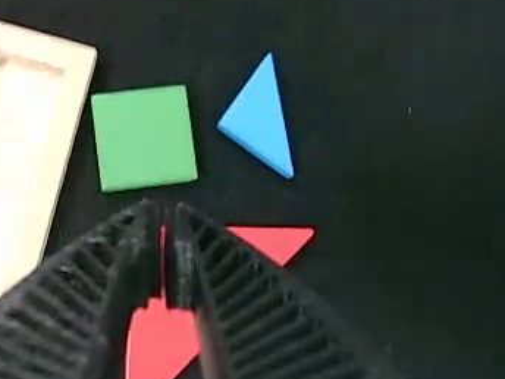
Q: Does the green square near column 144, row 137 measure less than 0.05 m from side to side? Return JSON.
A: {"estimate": true}
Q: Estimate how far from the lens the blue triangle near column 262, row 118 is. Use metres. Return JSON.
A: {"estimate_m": 0.250}
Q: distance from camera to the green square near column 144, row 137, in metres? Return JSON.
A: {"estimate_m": 0.243}
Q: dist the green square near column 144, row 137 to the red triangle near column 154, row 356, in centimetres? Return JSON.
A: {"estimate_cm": 7.8}
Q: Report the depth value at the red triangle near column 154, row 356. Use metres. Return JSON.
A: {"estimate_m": 0.236}
